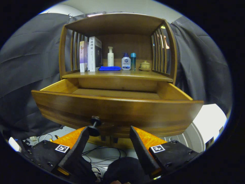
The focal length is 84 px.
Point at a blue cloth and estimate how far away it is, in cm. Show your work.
Position in the image: (110, 68)
Edges: (99, 68), (121, 68)
Apparent size = 121 - 99 = 22 px
Physical size ≈ 13.9 cm
Depth = focal length * physical size / apparent size = 84 * 13.9 / 22 = 53.1 cm
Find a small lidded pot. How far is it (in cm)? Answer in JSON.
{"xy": [145, 65], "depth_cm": 50.2}
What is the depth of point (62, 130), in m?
1.003
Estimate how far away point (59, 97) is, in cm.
16.1
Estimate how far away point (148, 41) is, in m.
0.482
